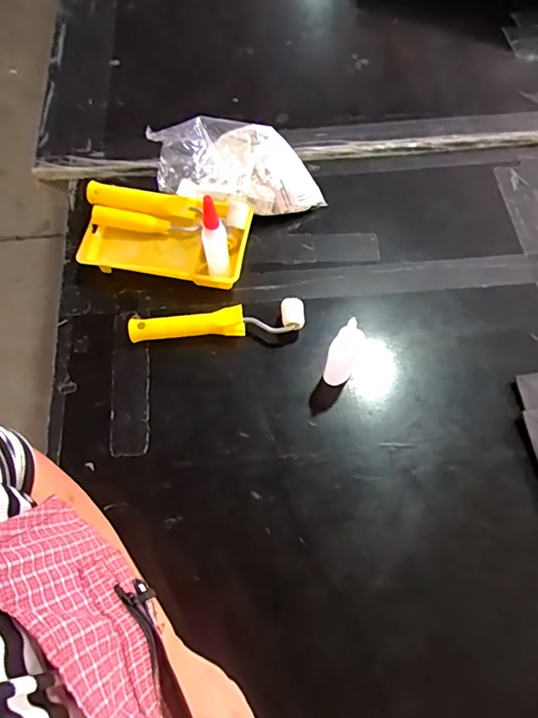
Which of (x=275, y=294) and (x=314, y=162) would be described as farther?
(x=314, y=162)

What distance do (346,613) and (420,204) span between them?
19.64 inches

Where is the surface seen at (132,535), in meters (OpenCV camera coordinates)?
(-0.137, 0.177, 0.493)

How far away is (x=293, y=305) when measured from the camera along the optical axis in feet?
1.860

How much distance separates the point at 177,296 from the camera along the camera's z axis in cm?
59.9

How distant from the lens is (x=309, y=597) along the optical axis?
0.469m

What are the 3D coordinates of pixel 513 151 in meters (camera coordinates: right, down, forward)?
(0.350, -0.297, 0.703)

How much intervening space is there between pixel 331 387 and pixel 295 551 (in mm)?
178

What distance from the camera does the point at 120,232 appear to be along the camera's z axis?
621mm

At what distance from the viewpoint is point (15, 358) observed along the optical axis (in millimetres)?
1584

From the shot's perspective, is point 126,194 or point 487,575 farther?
point 126,194

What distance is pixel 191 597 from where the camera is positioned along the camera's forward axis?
47.2 cm

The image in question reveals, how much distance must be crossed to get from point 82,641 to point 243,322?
1.235ft

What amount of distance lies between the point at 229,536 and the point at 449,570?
0.218 m

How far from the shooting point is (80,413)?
54.7 cm

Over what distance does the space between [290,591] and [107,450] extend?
0.783 ft

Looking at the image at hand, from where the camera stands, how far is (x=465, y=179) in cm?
66.7

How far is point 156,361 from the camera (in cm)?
57.4

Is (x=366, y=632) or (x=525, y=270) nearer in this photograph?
(x=366, y=632)

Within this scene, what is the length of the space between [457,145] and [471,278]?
225 millimetres

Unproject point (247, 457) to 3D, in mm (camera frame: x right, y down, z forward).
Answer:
(-23, 106, 526)

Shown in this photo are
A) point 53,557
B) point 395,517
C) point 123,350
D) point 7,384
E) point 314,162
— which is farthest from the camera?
point 7,384

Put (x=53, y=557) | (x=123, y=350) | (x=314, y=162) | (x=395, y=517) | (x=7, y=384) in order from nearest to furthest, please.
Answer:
(x=53, y=557)
(x=395, y=517)
(x=123, y=350)
(x=314, y=162)
(x=7, y=384)
